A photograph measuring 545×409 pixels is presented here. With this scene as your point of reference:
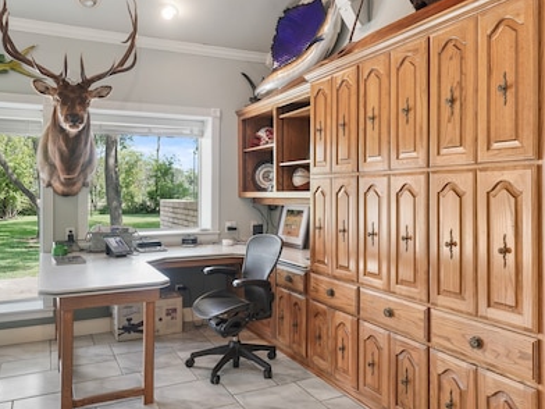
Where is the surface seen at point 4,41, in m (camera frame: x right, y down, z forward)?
(-2.00, -1.23, 3.42)

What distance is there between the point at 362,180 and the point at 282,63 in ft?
6.44

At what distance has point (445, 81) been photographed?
2294 mm

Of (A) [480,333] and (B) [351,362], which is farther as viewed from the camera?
(B) [351,362]

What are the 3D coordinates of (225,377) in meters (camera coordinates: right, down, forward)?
(-0.34, 1.27, 3.47)

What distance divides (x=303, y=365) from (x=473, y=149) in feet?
7.31

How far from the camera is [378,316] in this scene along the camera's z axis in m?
2.80

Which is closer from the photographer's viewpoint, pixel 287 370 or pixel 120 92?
pixel 287 370

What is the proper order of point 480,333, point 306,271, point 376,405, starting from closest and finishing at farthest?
point 480,333, point 376,405, point 306,271

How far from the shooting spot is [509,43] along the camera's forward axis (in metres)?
1.96

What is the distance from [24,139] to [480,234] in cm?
413

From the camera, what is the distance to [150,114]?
4.67m

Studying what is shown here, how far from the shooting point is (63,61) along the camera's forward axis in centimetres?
424

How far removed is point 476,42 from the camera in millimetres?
2117

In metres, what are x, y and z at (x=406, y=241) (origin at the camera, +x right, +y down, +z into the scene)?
(0.76, 0.20, 2.59)

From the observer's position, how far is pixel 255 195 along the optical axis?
4771 mm

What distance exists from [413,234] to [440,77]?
2.80 ft

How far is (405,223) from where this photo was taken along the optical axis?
2.60 m

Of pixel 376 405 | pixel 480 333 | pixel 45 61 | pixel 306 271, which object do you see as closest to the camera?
pixel 480 333

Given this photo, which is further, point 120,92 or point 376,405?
point 120,92

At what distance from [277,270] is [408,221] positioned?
62.8 inches

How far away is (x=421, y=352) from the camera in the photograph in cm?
249

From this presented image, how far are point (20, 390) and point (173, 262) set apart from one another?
55.7 inches
